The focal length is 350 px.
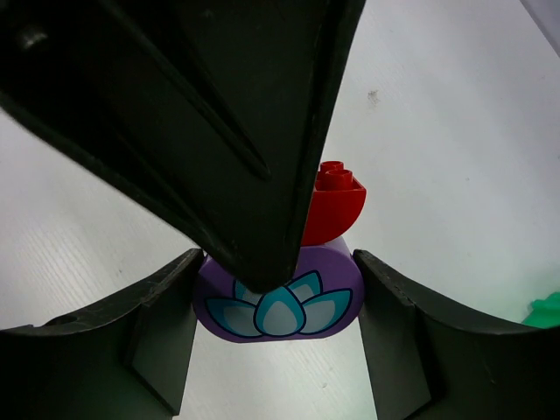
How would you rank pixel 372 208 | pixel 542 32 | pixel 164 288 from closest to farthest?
pixel 164 288 < pixel 372 208 < pixel 542 32

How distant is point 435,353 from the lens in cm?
6.8

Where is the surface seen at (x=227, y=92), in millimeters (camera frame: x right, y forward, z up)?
(-9, 65, 22)

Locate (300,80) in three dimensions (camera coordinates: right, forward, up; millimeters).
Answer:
(5, 66, 25)

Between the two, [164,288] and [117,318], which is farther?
[164,288]

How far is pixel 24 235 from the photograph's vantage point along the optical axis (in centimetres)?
30.3

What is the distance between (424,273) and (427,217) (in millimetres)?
60

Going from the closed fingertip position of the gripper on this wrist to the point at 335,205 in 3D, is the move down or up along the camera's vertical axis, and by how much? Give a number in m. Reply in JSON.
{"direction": "up", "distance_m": 0.022}

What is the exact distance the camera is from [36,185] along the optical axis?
0.31 metres

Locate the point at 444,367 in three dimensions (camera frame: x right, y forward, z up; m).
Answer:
(0.031, 0.064, -0.030)

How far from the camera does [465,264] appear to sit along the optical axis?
367 mm

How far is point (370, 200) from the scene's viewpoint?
36.1 cm

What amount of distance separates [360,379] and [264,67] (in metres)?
0.34

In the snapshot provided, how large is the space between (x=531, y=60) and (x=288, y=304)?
0.49m

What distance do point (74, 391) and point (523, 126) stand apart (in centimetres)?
49.8

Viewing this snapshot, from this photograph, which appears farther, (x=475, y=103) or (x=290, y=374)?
(x=475, y=103)

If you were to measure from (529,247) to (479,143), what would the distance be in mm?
129

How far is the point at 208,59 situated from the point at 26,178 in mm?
329

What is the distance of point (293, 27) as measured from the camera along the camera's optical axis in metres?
0.06

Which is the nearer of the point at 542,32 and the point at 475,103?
the point at 475,103

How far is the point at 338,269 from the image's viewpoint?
121 millimetres

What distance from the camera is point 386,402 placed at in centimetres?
10.0

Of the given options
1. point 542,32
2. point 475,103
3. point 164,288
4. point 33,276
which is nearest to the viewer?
point 164,288

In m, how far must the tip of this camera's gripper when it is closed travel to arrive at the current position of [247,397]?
0.22

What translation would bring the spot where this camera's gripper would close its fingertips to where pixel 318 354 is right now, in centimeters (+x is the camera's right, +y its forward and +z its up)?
(3.9, 17.9, -11.9)

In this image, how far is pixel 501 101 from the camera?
40.9cm

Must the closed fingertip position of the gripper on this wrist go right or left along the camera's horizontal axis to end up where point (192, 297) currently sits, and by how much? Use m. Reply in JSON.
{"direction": "left", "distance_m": 0.031}
